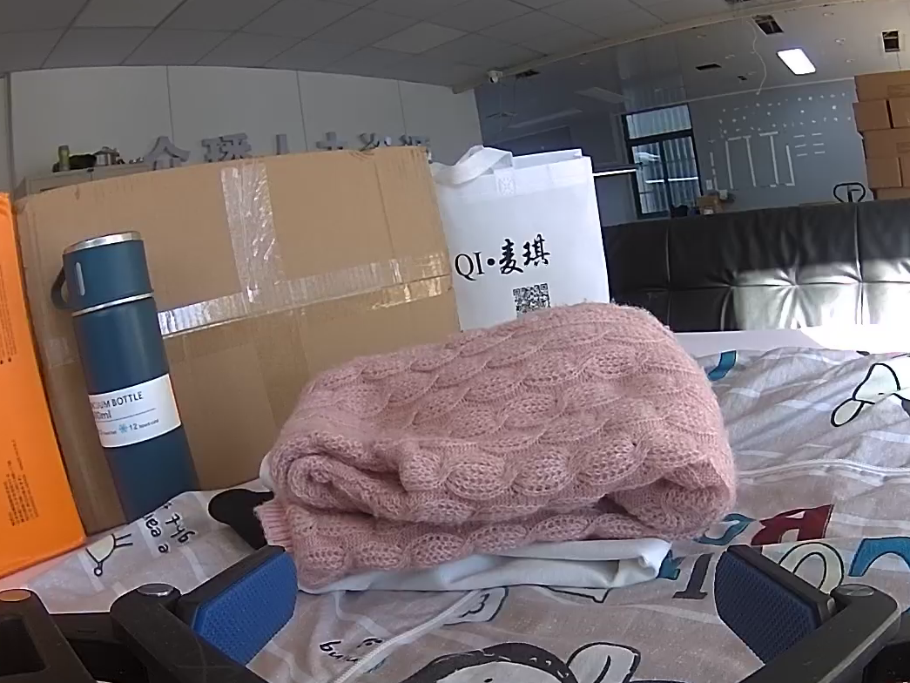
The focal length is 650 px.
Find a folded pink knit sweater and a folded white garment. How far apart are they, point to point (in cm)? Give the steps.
Folded pink knit sweater: pixel (507, 443), depth ≈ 27.4 cm
Folded white garment: pixel (523, 569), depth ≈ 28.4 cm
Difference across the image ≈ 5.8 cm
Depth difference = 28.4 - 27.4 = 1.0 cm
Straight-line distance = √(difference across the image² + depth difference²) = √(5.8² + 1.0²) = 5.9 cm
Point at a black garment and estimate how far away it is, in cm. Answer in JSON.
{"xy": [235, 507], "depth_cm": 34.5}
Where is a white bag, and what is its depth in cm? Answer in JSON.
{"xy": [528, 243], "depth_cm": 75.7}
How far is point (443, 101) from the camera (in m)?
5.589
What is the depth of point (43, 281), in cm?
40.4
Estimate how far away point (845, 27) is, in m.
4.184
